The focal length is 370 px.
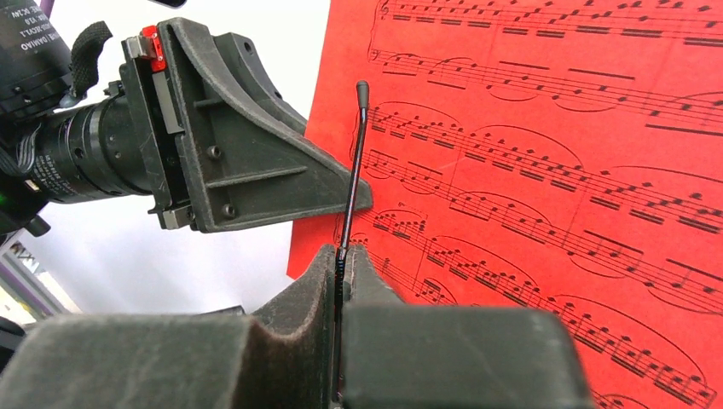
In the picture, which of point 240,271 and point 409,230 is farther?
point 240,271

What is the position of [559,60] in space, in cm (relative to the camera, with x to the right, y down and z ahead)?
(6.6, -4.9, 12.2)

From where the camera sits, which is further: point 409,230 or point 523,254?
point 409,230

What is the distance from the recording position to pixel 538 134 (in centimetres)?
12.8

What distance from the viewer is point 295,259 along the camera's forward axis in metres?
0.220

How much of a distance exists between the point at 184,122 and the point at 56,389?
0.537ft

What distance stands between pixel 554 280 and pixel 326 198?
4.15 inches

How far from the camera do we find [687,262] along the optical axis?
10.2 cm

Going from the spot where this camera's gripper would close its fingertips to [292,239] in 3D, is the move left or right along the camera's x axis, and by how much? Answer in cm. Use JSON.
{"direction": "left", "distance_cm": 3.3}

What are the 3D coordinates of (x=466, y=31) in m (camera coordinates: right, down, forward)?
(0.041, -0.069, 0.143)

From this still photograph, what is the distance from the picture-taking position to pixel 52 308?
25.78 inches

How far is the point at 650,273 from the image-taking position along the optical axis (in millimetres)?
108

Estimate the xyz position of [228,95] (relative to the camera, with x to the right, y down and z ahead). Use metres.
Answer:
(-0.062, -0.053, 0.171)

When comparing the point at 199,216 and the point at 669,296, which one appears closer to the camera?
the point at 669,296

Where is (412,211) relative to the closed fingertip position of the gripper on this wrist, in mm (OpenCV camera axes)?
(30, -16, 15)

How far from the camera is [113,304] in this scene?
703 millimetres

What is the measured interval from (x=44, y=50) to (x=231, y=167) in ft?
0.374

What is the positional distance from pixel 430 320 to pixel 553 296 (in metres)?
0.113

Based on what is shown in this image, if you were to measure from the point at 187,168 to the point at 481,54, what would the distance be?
0.461 ft

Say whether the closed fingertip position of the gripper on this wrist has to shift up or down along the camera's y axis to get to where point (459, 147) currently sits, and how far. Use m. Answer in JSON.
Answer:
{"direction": "up", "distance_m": 0.042}

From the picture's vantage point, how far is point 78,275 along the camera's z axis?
25.67 inches

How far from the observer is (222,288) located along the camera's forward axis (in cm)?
74.6

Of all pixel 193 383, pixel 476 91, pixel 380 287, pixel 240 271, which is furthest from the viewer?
pixel 240 271

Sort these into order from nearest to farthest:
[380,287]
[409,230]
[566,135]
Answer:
[380,287], [566,135], [409,230]

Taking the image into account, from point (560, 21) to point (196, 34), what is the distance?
155mm

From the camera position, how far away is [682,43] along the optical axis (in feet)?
0.332

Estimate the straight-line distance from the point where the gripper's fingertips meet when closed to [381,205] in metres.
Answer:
0.037
